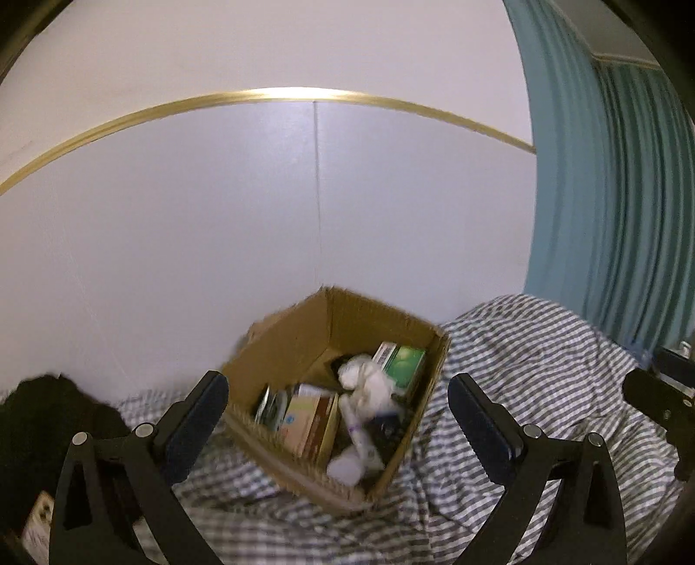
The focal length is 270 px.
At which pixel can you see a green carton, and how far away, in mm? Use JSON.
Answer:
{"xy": [406, 363], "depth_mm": 369}

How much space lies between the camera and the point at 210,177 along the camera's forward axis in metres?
0.313

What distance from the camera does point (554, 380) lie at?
376mm

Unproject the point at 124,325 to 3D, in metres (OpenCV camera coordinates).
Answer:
(-0.359, 0.052, 0.332)

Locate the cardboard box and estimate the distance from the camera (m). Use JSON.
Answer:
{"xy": [304, 343], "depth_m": 0.414}

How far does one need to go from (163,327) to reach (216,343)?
0.323 feet

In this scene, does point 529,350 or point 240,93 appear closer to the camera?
point 240,93

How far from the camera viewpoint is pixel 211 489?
272 millimetres

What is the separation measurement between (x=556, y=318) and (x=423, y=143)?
477 millimetres

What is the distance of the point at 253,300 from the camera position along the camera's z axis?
41.6 cm

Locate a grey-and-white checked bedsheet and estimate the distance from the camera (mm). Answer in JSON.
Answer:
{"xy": [521, 370], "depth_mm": 410}

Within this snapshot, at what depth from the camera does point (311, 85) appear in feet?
1.017

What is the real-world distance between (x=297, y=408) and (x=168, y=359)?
10.00 inches

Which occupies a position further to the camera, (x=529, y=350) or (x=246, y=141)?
(x=529, y=350)

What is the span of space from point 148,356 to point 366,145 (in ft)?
1.696

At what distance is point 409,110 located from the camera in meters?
0.389

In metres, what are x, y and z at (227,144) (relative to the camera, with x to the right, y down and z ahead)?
(-0.158, -0.206, 0.304)

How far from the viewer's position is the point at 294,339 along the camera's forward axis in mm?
391

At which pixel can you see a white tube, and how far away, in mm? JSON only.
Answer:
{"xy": [359, 435], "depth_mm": 259}

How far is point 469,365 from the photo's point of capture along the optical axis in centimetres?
45.5
